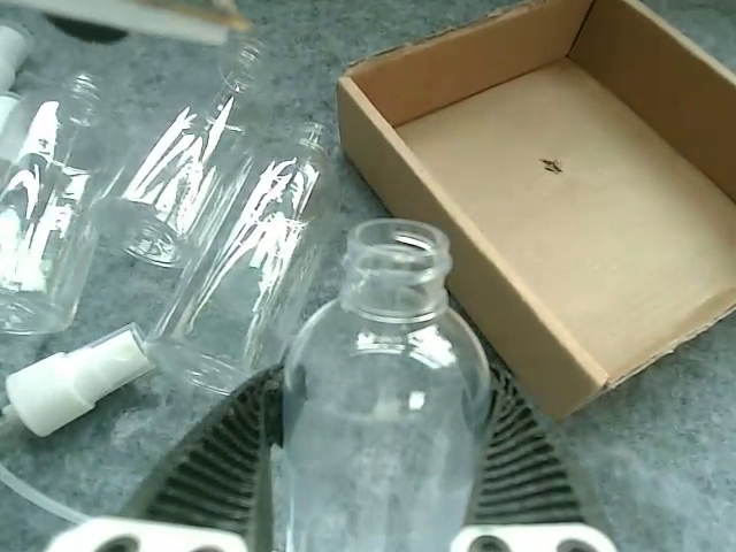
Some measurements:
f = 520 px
farther of the spot at <675, 330> and the spot at <551, 89>	the spot at <551, 89>
camera range gap the spot at <243, 201> over the spot at <608, 453>	1.6 inches
foreground pick, the spot at <516, 363> vs the spot at <526, 154>	the spot at <516, 363>
